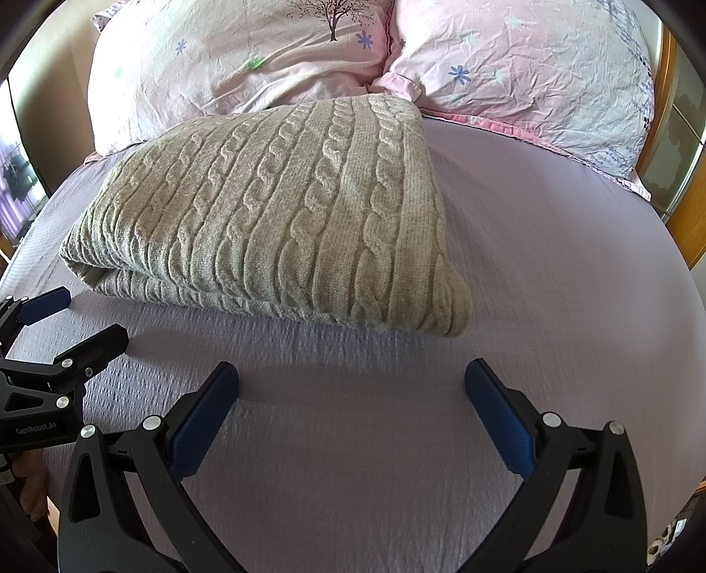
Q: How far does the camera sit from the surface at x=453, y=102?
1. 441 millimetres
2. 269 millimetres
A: 2
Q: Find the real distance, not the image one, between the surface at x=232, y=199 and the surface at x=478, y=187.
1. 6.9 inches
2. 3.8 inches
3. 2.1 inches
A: 1
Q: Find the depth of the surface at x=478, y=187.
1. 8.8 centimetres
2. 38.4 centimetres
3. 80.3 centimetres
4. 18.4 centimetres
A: 4
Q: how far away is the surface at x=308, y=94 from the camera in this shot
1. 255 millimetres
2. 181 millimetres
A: 1
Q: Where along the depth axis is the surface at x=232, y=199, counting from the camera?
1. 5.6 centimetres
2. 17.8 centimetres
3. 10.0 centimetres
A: 3
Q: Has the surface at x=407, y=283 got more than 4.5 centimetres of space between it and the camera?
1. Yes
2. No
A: 1
